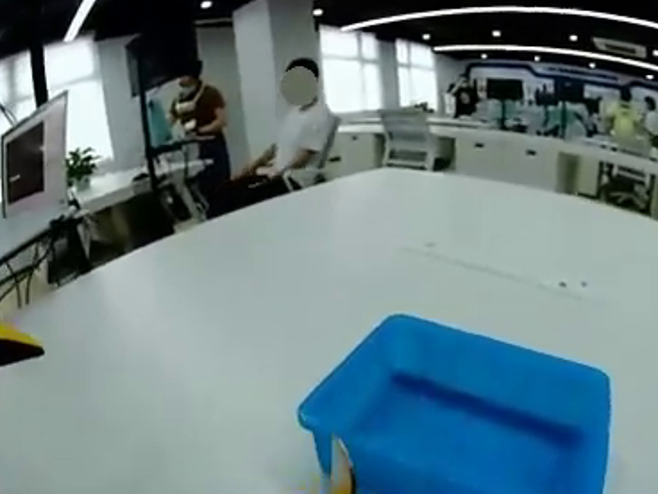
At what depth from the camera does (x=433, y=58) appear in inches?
234.00

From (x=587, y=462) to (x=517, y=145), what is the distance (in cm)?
256.3

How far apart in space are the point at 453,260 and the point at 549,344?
0.20m

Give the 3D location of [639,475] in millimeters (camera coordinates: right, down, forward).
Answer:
(212, 141, 154)

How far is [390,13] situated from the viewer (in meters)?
4.61

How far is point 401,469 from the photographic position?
0.522ft

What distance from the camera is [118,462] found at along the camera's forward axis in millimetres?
214

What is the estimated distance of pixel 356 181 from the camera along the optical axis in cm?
101.3

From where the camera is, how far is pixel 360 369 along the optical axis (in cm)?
24.0

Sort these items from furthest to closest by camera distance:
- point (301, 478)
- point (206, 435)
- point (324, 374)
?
point (324, 374) → point (206, 435) → point (301, 478)

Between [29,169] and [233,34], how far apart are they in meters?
4.61

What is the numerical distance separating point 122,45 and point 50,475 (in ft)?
15.97

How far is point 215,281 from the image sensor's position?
489 mm

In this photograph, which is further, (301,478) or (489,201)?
(489,201)

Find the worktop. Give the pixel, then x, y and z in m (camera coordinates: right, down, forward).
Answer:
(120,400), at (-0.188, 0.128, 0.280)

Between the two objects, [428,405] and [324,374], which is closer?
[428,405]

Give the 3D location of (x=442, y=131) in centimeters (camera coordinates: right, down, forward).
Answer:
(84.9, -90.8, 272.1)

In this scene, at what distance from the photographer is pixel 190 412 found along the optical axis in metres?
0.26
